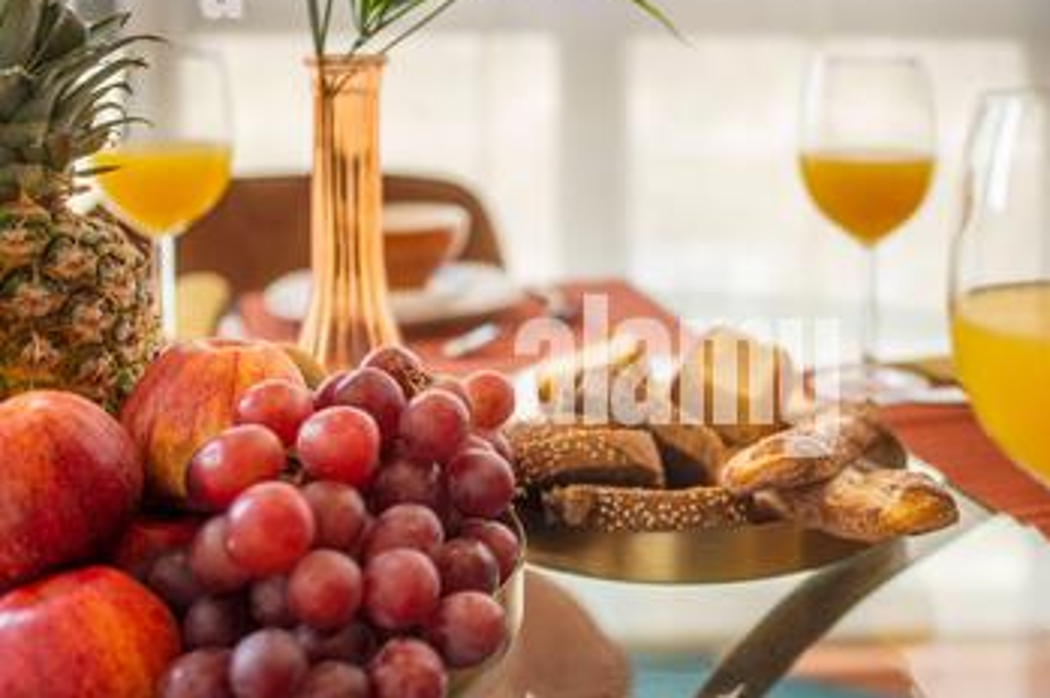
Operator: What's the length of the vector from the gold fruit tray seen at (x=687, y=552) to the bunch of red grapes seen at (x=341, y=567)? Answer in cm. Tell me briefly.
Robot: 18.3 cm or so.
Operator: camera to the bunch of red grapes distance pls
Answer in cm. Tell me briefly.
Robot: Looks like 79.6 cm.
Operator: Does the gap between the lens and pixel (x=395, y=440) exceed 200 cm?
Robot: No.
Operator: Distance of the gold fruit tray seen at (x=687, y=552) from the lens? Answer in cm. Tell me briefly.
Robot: 94.1 cm.
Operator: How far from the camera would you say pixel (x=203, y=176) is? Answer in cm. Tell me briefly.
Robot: 132.9 cm or so.
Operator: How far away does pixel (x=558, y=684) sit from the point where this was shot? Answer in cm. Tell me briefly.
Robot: 85.6 cm or so.
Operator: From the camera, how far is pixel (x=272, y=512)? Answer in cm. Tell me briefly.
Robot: It's 79.6 cm away.
